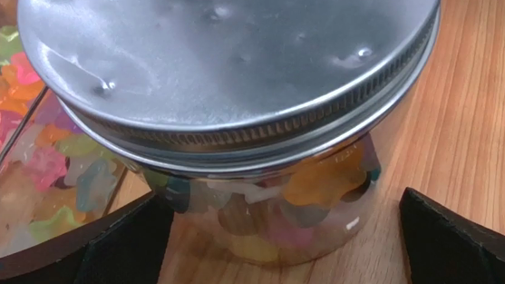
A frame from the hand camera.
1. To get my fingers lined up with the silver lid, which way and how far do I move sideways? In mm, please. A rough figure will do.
left: 11 millimeters
